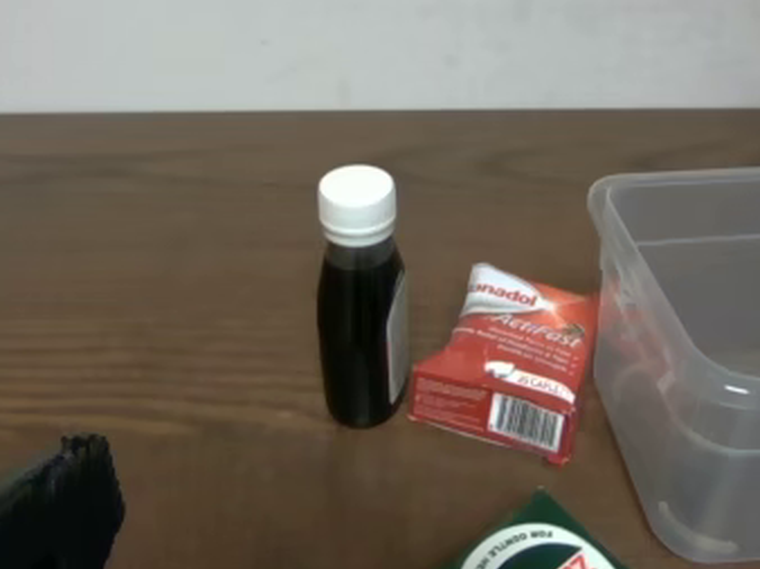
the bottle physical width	0.036 m
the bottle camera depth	0.283 m
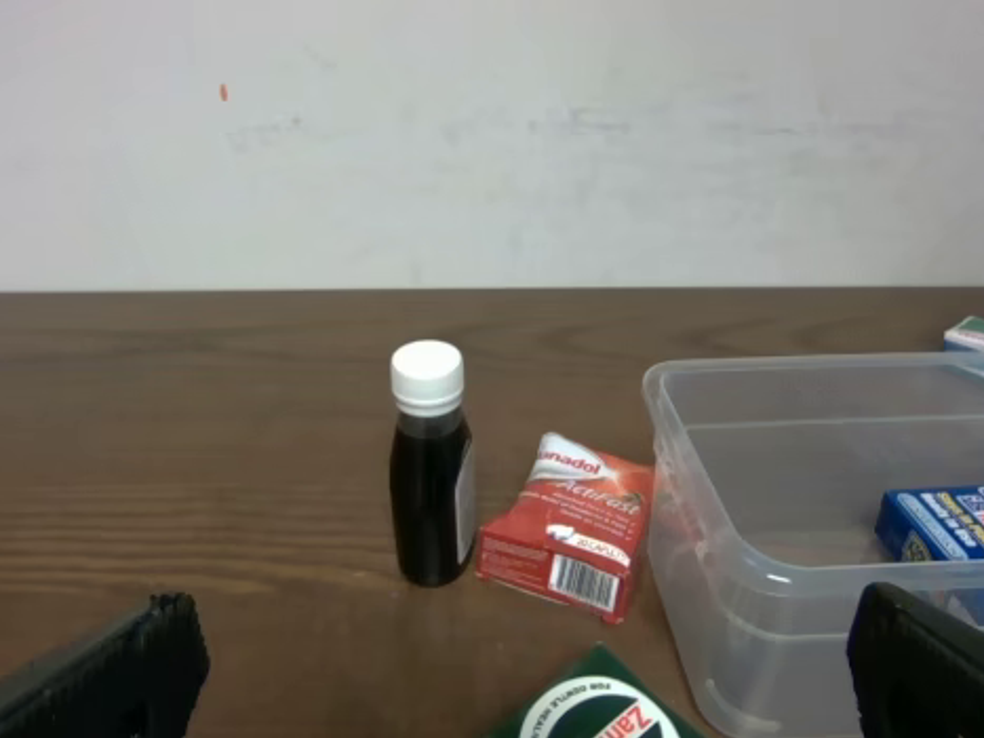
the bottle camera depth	0.283 m
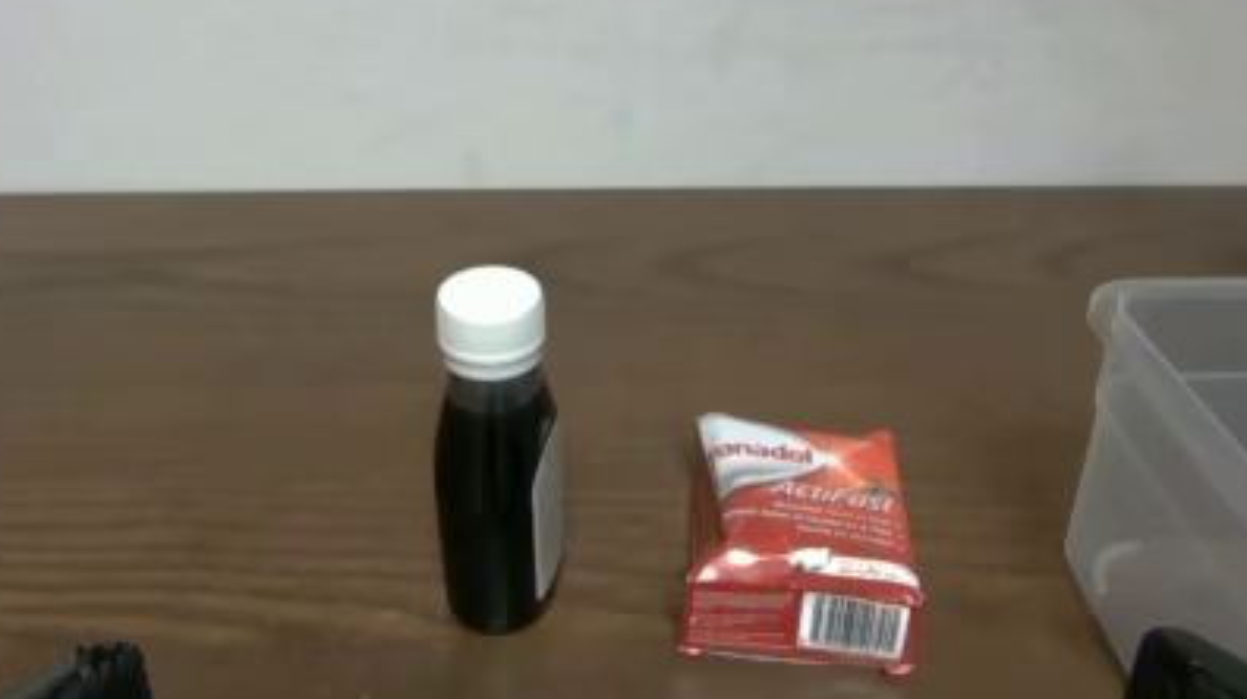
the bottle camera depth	0.291 m
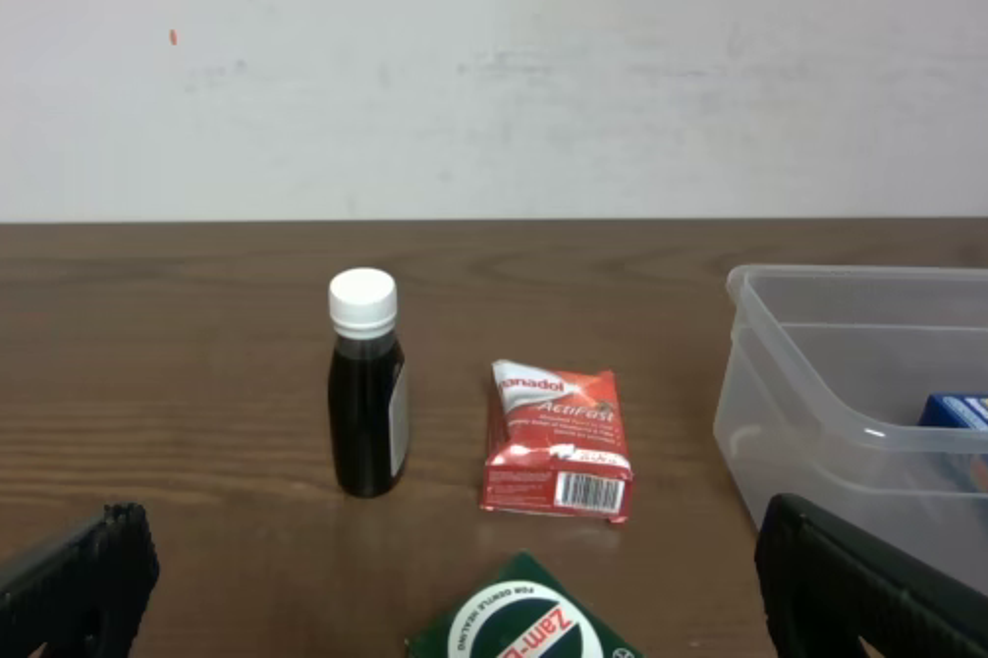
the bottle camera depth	0.283 m
